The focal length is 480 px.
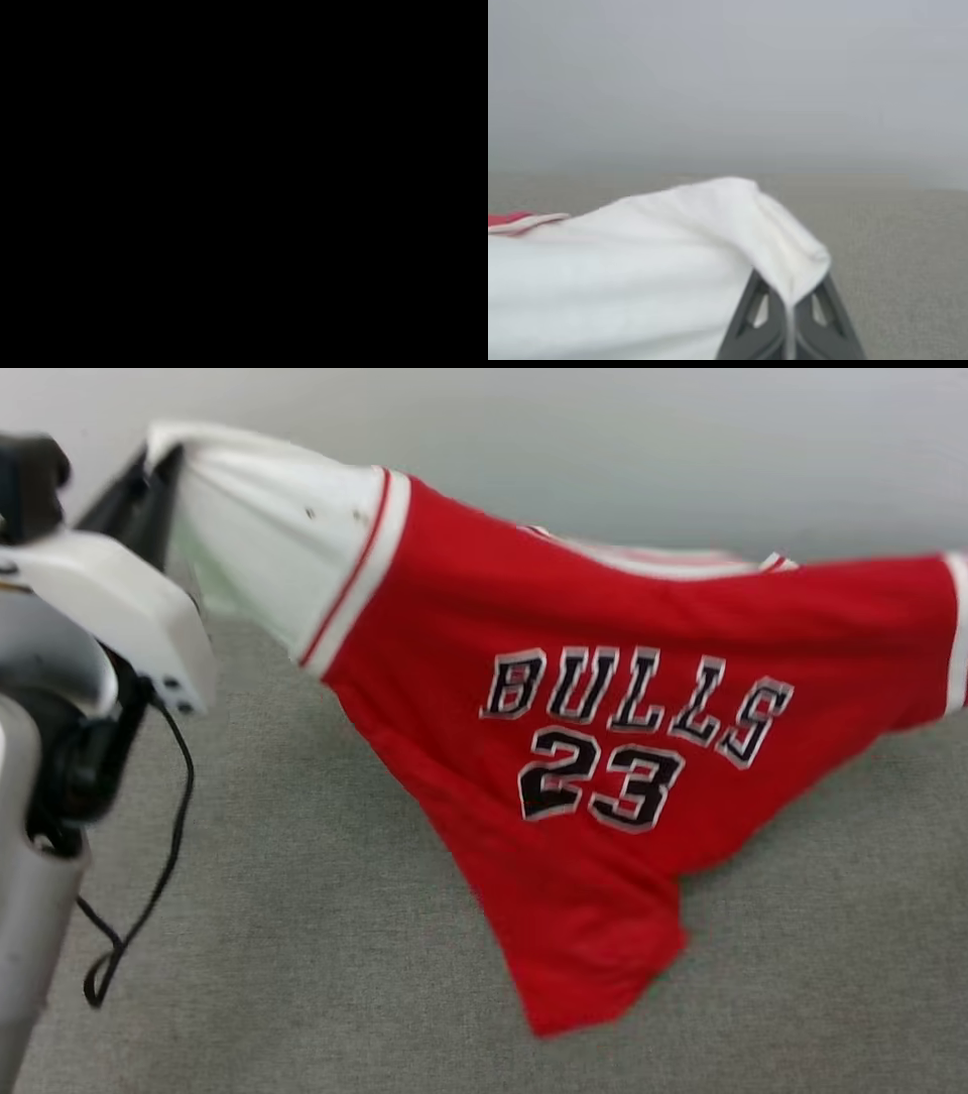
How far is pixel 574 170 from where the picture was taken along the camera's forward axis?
68.7cm

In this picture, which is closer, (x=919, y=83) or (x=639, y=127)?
(x=919, y=83)

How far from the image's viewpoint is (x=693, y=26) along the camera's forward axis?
526 mm

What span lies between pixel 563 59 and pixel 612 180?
0.504 ft

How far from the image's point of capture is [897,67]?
0.53 metres

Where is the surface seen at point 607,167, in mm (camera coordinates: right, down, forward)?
(-164, -16, 679)

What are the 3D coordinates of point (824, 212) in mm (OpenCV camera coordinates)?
(98, 32, 470)

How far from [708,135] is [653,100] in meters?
0.08

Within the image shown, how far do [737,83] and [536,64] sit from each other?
228 millimetres

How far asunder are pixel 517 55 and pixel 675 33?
185mm

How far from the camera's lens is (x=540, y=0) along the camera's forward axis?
527 millimetres

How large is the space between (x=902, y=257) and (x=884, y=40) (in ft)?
0.78

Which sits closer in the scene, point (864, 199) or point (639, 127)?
point (864, 199)

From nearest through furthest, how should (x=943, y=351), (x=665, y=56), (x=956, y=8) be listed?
(x=943, y=351) → (x=956, y=8) → (x=665, y=56)

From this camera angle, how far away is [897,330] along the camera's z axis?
36.7 cm

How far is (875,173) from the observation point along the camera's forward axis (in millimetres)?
637

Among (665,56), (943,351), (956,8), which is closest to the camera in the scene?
(943,351)

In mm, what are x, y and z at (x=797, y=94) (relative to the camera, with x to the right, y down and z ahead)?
(82, -100, 567)

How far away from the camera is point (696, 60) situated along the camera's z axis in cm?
55.3

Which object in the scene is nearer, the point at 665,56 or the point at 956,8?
the point at 956,8

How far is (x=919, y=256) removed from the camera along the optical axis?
0.42m

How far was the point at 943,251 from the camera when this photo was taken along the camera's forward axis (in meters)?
0.43

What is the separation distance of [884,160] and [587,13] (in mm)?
391
